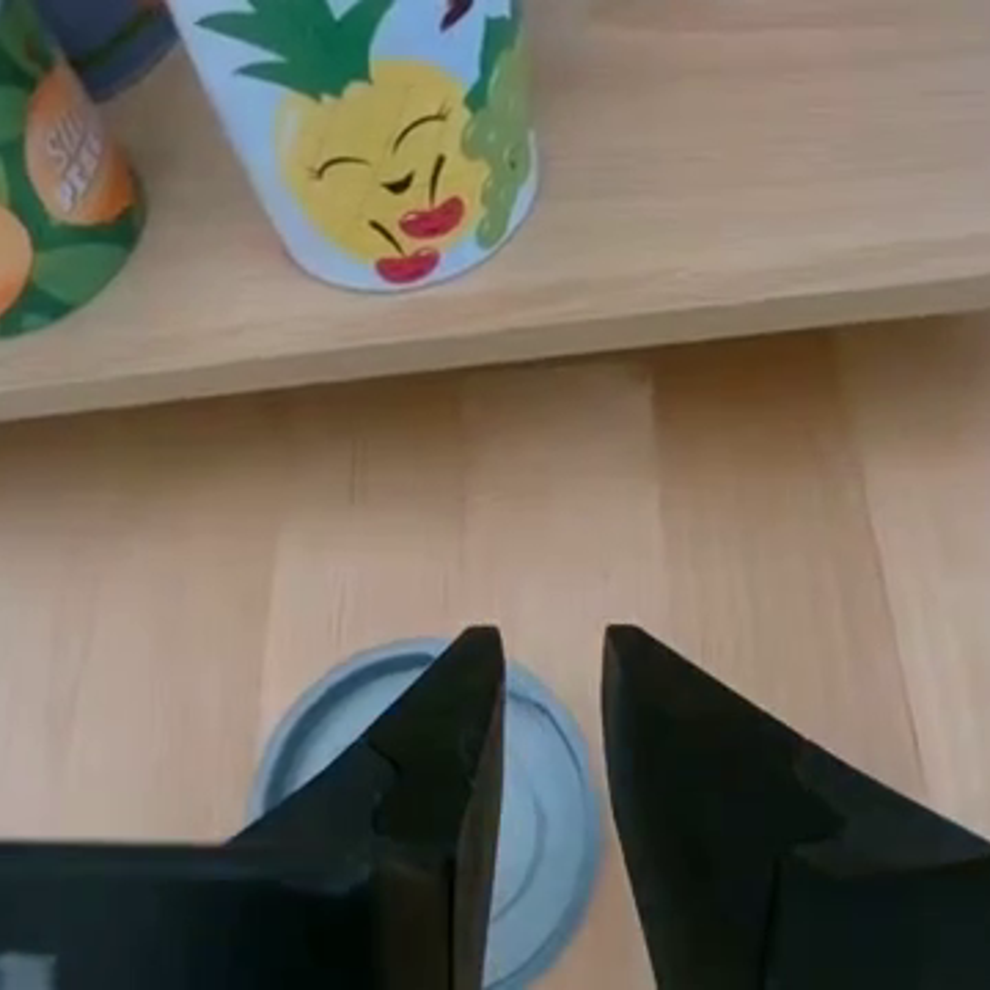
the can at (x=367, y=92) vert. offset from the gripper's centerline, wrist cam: up 2.7 inches
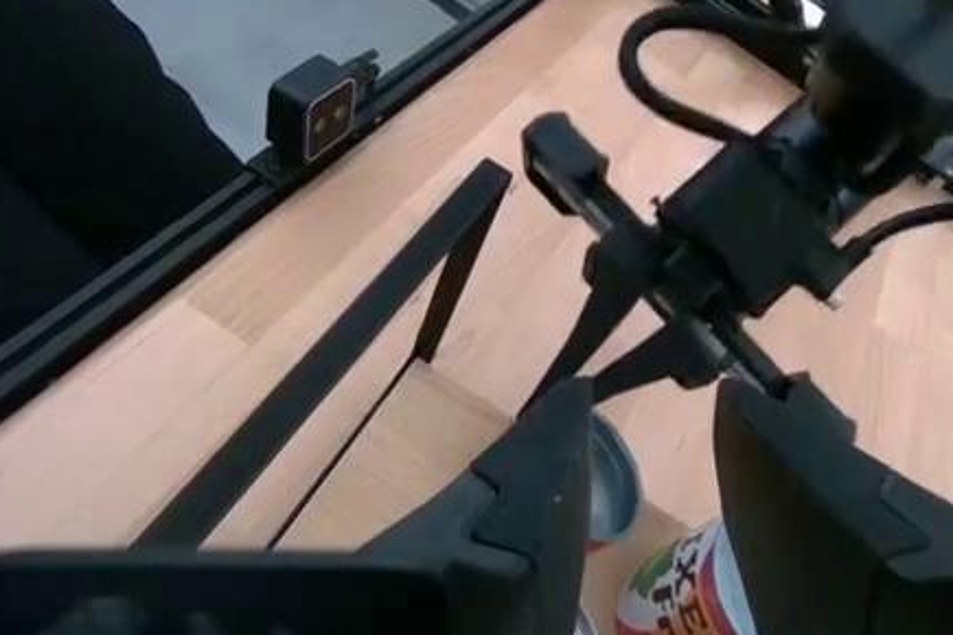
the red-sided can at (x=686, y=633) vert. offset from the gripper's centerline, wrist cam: down 5.9 inches
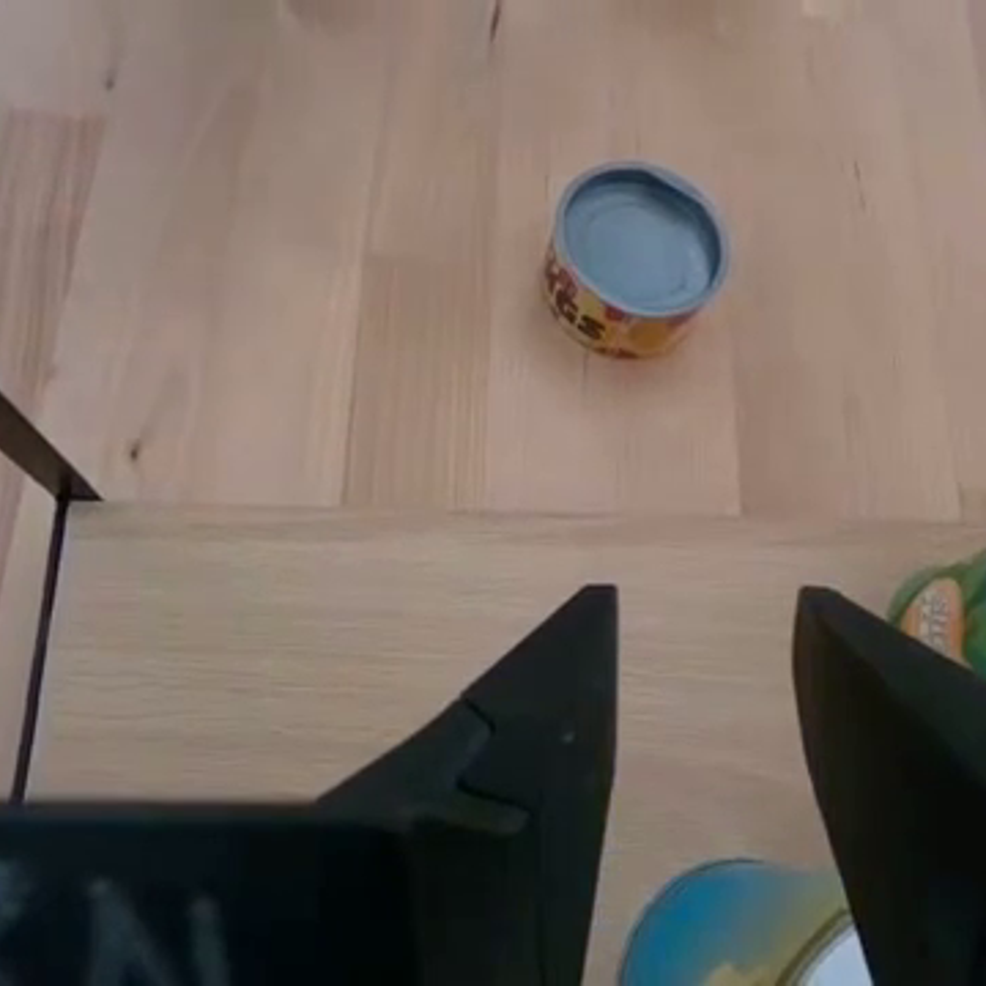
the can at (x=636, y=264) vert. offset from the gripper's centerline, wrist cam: up 0.8 inches
